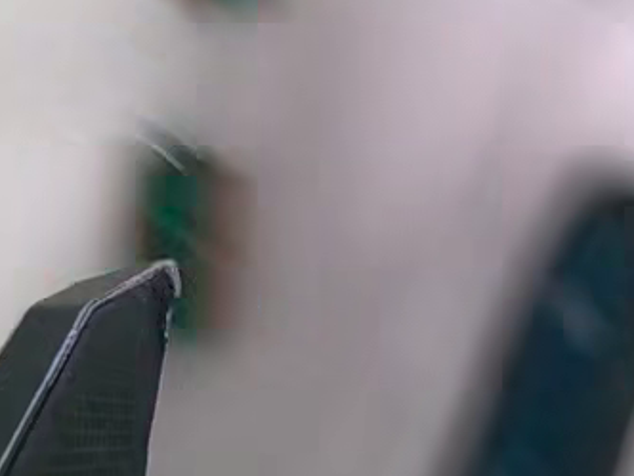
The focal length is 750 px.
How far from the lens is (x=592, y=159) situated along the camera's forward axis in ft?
0.60

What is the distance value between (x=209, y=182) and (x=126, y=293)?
0.09 metres

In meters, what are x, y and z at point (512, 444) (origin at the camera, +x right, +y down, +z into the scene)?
(0.045, 0.047, 0.169)

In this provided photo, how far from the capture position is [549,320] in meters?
0.17

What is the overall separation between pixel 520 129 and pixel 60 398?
14.4 cm

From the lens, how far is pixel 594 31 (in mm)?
192

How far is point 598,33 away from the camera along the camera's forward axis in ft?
0.63

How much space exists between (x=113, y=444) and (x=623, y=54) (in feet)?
0.54

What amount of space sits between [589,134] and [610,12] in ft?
0.12

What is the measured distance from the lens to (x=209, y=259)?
0.17m

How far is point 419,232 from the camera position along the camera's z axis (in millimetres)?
180

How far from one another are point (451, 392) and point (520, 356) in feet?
0.06

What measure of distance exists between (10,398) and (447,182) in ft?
0.43

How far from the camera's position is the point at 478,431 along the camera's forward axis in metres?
0.17

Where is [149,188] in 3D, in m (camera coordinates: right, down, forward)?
(-0.038, -0.012, 0.177)

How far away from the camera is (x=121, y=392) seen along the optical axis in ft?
0.28

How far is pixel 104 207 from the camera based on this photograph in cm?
17.6

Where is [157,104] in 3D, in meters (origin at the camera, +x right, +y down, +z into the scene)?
(-0.038, -0.032, 0.182)
